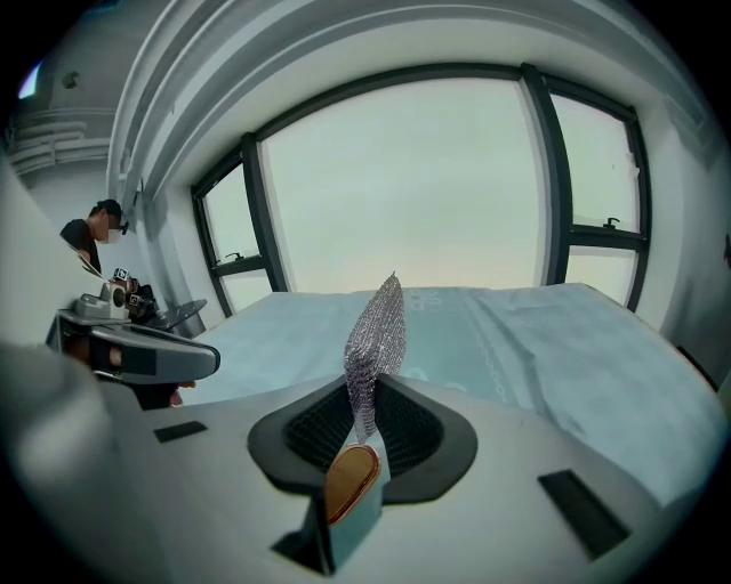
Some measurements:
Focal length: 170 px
Q: State how much farther from the camera the spot at pixel (233,184) is than the spot at pixel (414,330). Say it as you would aloud.
A: Sixty-five centimetres
Q: State how much farther from the camera the spot at pixel (503,176) is than the spot at pixel (323,410). Say it as you would aloud.
A: Fifty-two centimetres
Q: State how much farther from the camera the spot at pixel (345,201) is than the spot at pixel (294,309). Say it as you would aloud.
A: Thirty centimetres
Q: How long would a straight line from the spot at pixel (466,319) to the spot at pixel (414,330) be? Say it as you would aloud.
A: Thirteen centimetres
Q: Camera distance of the spot at pixel (466,319)? Say it as you would aloud.
A: Thirty-seven centimetres
Q: how far is it the spot at pixel (233,184) to the spot at pixel (503,176)
Say it as you would aloud.
A: One hundred seventy-six centimetres
Q: Measure the straight-line distance from the spot at pixel (323,410) to the spot at pixel (345,201). Say it as you would aloud.
A: Ninety-eight centimetres
